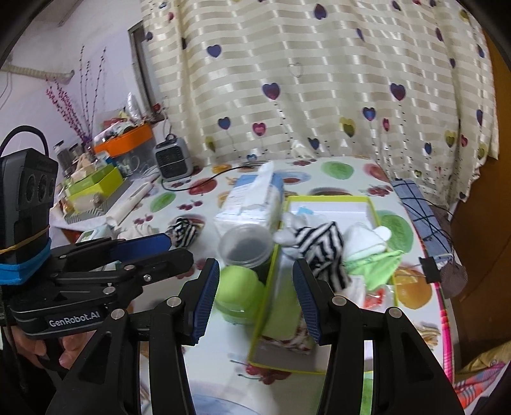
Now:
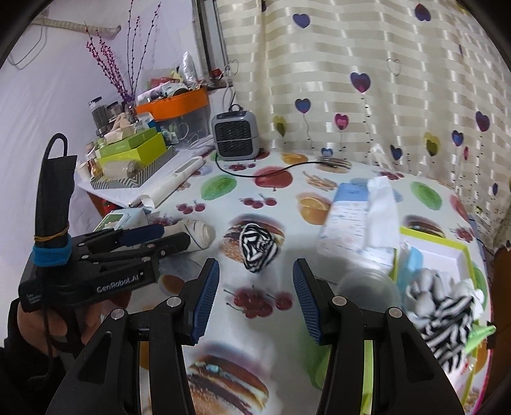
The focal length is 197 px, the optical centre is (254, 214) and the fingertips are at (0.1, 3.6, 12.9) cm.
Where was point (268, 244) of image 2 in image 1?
[187, 227]
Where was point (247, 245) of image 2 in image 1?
[176, 232]
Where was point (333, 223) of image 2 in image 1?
[226, 202]
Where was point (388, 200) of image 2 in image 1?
[267, 176]
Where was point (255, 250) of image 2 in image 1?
[180, 233]
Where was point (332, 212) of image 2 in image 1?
[228, 196]
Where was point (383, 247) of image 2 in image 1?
[251, 205]
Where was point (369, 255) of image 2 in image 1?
[246, 215]
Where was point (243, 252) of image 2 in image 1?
[174, 237]
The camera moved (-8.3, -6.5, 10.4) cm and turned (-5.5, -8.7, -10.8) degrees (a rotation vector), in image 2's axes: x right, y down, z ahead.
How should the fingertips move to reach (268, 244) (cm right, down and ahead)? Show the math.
In image 1: (187, 227)
Lens distortion: too large to triangulate
Depth ≈ 24.7 cm
Right of the camera = (x - centre x) × depth / focal length = (268 - 254) × 24.7 / 197 = 1.8 cm
Down from the camera = (y - centre y) × depth / focal length = (244 - 214) × 24.7 / 197 = 3.8 cm
Offset = (right, down, depth) - fingertips = (1.8, 3.8, 24.7) - (0.1, 3.6, 12.9) = (1.7, 0.2, 11.8) cm
Between the fingers? no
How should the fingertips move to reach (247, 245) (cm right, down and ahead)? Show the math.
In image 1: (176, 232)
Lens distortion: small
Without the rotation = (176, 232) rotated by (5.5, 8.7, 10.8) degrees = (209, 201)
Parallax in y = 201 - 245 = -44 px
Pixels from centre = 201 - 214 = -13 px
Depth = (focal length × move down - pixels from centre × move ahead) / parallax = (197 × (-6.5) - (-13) × 10.4) / (-44) = (-1280.5 - (-135.2)) / (-44) = -1145.3 / (-44) = 26.0 cm
Right of the camera = (x - centre x) × depth / focal length = (247 - 254) × 26.0 / 197 = -0.9 cm
Down from the camera = (y - centre y) × depth / focal length = (245 - 214) × 26.0 / 197 = 4.1 cm
Offset = (right, down, depth) - fingertips = (-0.9, 4.1, 26.0) - (0.1, 3.6, 12.9) = (-1.0, 0.5, 13.1) cm
Between the fingers? no
